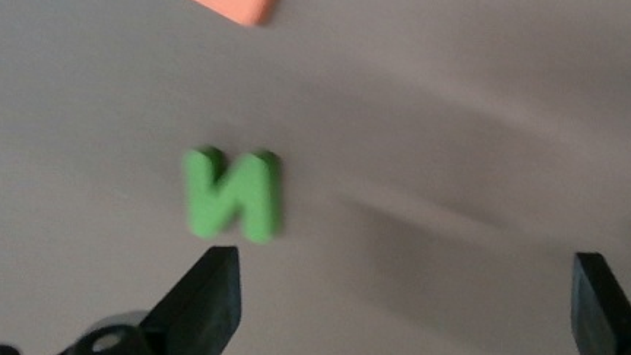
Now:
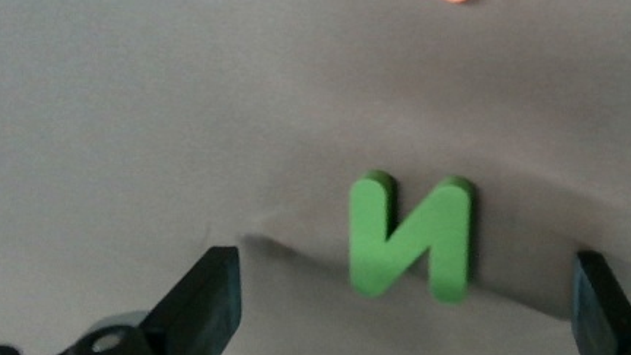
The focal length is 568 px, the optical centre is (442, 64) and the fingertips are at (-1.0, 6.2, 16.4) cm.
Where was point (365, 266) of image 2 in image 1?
[200, 216]
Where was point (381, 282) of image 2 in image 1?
[214, 227]
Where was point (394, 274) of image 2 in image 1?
[222, 221]
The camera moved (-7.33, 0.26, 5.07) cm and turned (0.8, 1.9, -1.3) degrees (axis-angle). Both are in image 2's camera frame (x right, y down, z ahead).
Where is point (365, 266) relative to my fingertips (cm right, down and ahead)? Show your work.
Same point in image 1: (200, 216)
Lens distortion: small
With the camera's turn undone = (200, 216) rotated by (-0.8, -1.9, 1.3) degrees = (173, 221)
Parallax in x = 173 − 365 = -192 px
Pixels from centre = 173 − 442 = -269 px
Depth = (focal length × move right − pixels from centre × move ahead) / parallax = (568 × (-7.33) − (-269) × 5.07) / (-192) = (-4163.44 − (-1363.83)) / (-192) = -2799.61 / (-192) = 14.6 cm
Right of the camera = (x − centre x) × depth / focal length = (365 − 442) × 14.6 / 568 = -2.0 cm
Down from the camera = (y − centre y) × depth / focal length = (266 − 64) × 14.6 / 568 = 5.2 cm
From the fingertips = (right, down, depth) − fingertips = (-2.0, 5.2, 14.6) − (-1.0, 6.2, 16.4) = (-1.0, -1.0, -1.8) cm
Between the fingers? maybe
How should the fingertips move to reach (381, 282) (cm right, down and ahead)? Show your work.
Same point in image 1: (214, 227)
Lens distortion: small
With the camera's turn undone = (214, 227) rotated by (-0.8, -1.9, 1.3) degrees = (187, 232)
Parallax in x = 187 − 381 = -194 px
Pixels from centre = 187 − 442 = -255 px
Depth = (focal length × move right − pixels from centre × move ahead) / parallax = (568 × (-7.33) − (-255) × 5.07) / (-194) = (-4163.44 − (-1292.85)) / (-194) = -2870.59 / (-194) = 14.8 cm
Right of the camera = (x − centre x) × depth / focal length = (381 − 442) × 14.8 / 568 = -1.6 cm
Down from the camera = (y − centre y) × depth / focal length = (282 − 64) × 14.8 / 568 = 5.7 cm
From the fingertips = (right, down, depth) − fingertips = (-1.6, 5.7, 14.8) − (-1.0, 6.2, 16.4) = (-0.6, -0.5, -1.6) cm
Between the fingers? yes
